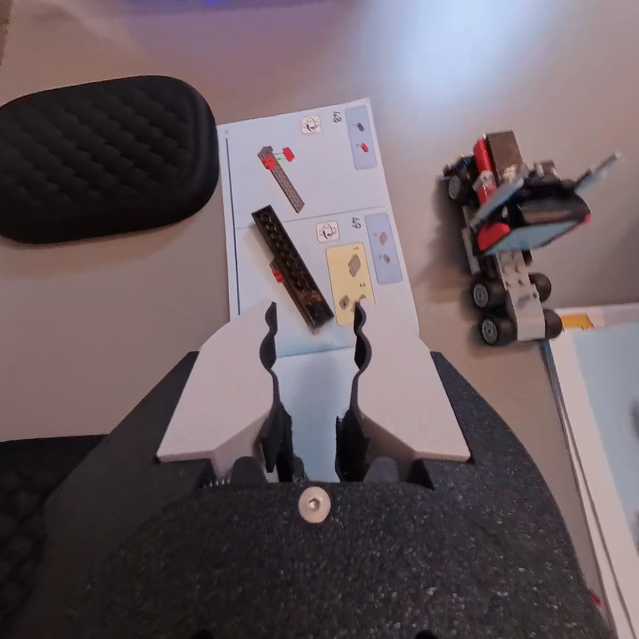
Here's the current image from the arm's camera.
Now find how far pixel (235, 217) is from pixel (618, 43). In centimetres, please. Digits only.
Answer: 34.2
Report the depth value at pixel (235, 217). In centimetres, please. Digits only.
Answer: 20.5
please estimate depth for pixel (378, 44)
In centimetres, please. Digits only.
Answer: 23.0
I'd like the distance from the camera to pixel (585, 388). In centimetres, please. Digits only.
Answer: 16.7
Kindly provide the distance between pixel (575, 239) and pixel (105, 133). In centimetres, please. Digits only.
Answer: 35.3
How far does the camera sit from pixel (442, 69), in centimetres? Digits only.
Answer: 22.2
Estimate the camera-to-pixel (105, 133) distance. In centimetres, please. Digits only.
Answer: 20.1
